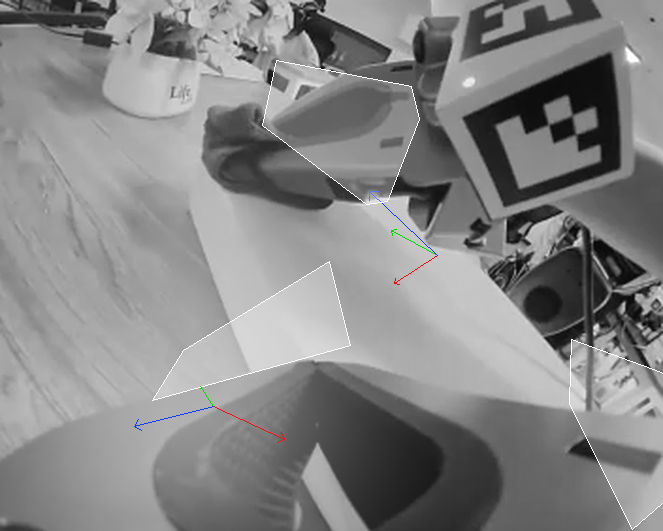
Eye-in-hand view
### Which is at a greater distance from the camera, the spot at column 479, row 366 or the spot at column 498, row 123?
the spot at column 479, row 366

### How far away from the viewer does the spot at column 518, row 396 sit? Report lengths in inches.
6.6 inches

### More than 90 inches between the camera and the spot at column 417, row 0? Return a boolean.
true

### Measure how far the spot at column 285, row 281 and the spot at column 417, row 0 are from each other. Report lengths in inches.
192.6 inches

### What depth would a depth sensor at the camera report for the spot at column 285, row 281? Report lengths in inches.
5.8 inches

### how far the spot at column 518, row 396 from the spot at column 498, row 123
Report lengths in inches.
6.9 inches

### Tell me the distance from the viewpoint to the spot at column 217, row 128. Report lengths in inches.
6.4 inches

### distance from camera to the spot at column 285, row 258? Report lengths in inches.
6.2 inches

